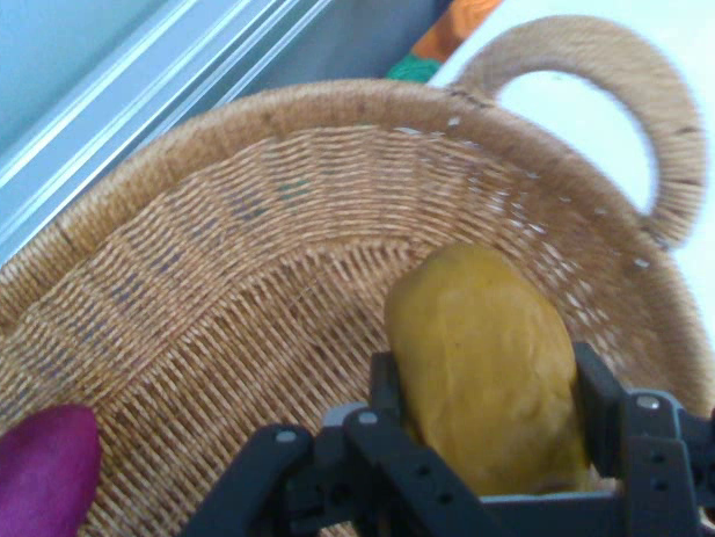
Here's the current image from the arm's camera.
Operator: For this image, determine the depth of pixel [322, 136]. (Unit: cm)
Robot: 31.1 cm
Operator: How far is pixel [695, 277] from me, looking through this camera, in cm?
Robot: 32.8 cm
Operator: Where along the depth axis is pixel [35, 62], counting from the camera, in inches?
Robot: 16.4 in
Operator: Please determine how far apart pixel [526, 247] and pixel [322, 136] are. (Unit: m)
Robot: 0.105 m
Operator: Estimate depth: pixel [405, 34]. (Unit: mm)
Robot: 818 mm
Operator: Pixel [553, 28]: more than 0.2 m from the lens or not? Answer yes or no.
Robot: yes
